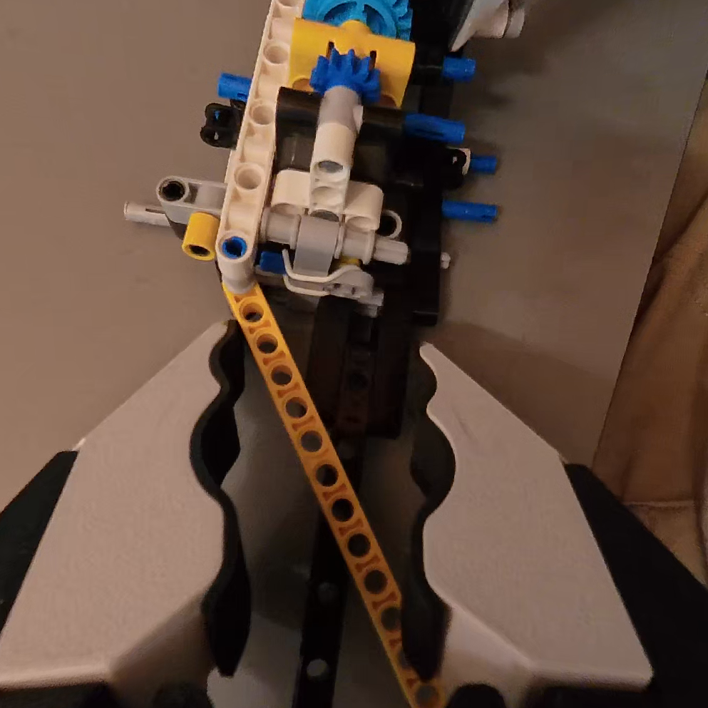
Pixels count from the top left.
The camera's distance to the spot at pixel 165,54 comes out to 17.5 cm.
Depth comparison of the spot at pixel 683,510 and the spot at pixel 225,676: the farther is the spot at pixel 683,510.
Measured from the camera, the spot at pixel 335,555 is 12.6 cm away.
The offset in depth of the spot at pixel 102,265 relative to the spot at pixel 326,166 is 4.1 cm.
